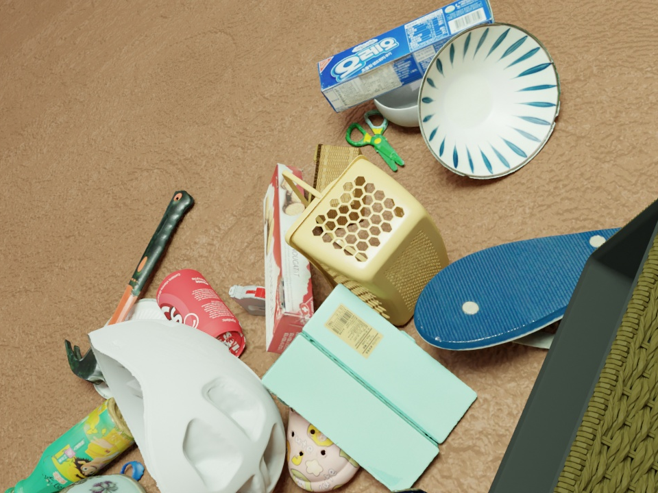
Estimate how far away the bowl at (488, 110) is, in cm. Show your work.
Opposite edges: (487, 23), (486, 179)
Real span: about 18.9 cm
Span in pixels = sqrt((487 - 486)^2 + (179 - 23)^2) = 156 px
Focal length: about 630 px
Distance = focal length * real span / span in pixels = 630 * 18.9 / 156 = 76.3 cm
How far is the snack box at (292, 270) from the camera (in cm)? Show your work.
Opposite edges: (277, 163), (282, 352)
Real span: about 23.6 cm
Span in pixels = sqrt((282 - 277)^2 + (352 - 163)^2) = 189 px
Distance = focal length * real span / span in pixels = 630 * 23.6 / 189 = 78.7 cm
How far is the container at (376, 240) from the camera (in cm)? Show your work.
Opposite edges: (283, 172), (429, 281)
Real span: about 20.6 cm
Span in pixels = sqrt((429 - 283)^2 + (281 - 172)^2) = 182 px
Distance = focal length * real span / span in pixels = 630 * 20.6 / 182 = 71.3 cm
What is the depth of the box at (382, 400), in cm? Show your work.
Opposite edges: (296, 337), (438, 453)
Real span: about 18.9 cm
Span in pixels = sqrt((438 - 296)^2 + (453 - 337)^2) = 183 px
Distance = focal length * real span / span in pixels = 630 * 18.9 / 183 = 65.1 cm
